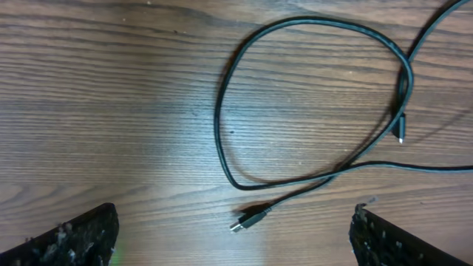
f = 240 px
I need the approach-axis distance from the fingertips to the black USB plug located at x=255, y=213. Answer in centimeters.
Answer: 12.7 cm
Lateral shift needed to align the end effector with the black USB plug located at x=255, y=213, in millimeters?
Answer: right by 20 mm
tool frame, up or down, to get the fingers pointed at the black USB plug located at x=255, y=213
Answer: down
